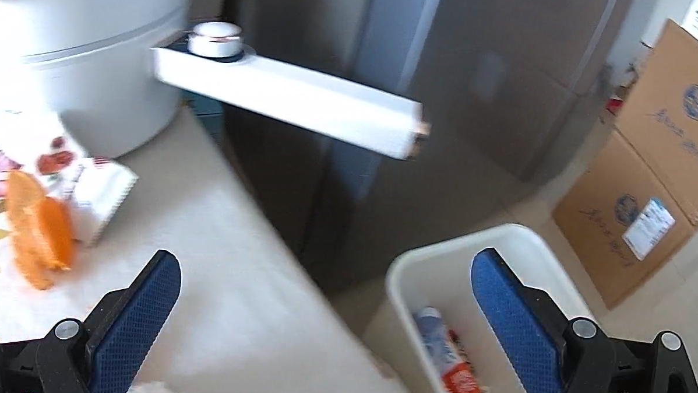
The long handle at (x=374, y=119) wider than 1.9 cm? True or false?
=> true
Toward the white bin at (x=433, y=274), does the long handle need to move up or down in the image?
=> down
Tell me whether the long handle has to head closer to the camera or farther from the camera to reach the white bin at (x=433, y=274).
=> farther
